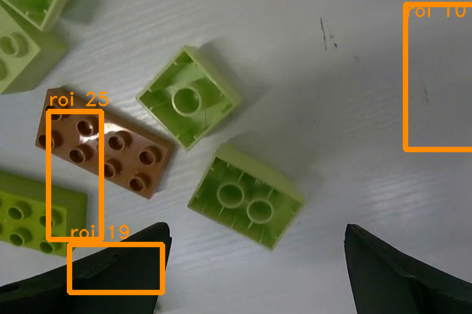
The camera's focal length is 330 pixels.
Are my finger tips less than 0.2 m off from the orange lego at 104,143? Yes
